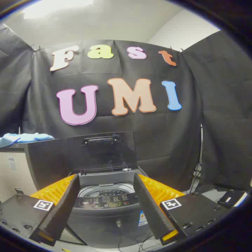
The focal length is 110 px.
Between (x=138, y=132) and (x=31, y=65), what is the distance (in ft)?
3.97

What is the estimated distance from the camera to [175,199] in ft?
0.23

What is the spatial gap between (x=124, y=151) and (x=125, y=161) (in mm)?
60

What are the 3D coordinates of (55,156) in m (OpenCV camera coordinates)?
(-0.293, 0.149, 0.397)

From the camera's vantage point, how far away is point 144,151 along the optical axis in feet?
2.64

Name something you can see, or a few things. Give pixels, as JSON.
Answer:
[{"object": "pale cabinet", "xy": [1, 171]}]

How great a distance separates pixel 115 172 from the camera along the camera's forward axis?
0.51m

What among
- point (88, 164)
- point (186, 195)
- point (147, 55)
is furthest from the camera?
point (147, 55)

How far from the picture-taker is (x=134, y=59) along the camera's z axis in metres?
0.85

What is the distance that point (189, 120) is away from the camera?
0.92 meters

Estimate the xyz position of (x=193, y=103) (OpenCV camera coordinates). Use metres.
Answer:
(0.653, -0.253, 0.945)

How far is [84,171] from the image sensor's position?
0.51 meters

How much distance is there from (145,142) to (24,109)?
3.269ft

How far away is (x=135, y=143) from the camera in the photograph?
0.79 meters

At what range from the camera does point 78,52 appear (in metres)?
0.77

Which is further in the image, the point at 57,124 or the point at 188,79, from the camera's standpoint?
the point at 188,79

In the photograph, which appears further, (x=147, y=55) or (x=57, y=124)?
(x=147, y=55)

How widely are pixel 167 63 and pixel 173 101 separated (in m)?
0.47
